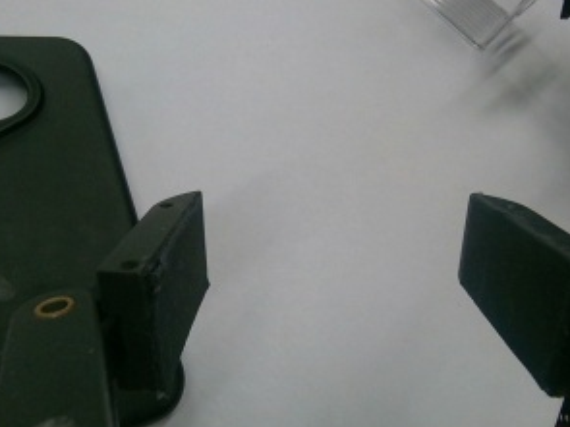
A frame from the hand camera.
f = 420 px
Camera distance of pixel (277, 281)?
(A) 17.8 cm
(B) 25.7 cm

(A) 17.8 cm

Camera distance of pixel (503, 242)?
(A) 12.9 cm
(B) 18.2 cm
(C) 6.5 cm
(D) 9.2 cm

(D) 9.2 cm

Camera distance of pixel (379, 265)?
(A) 40.2 cm
(B) 80.4 cm
(C) 161.0 cm
(D) 20.1 cm

(D) 20.1 cm

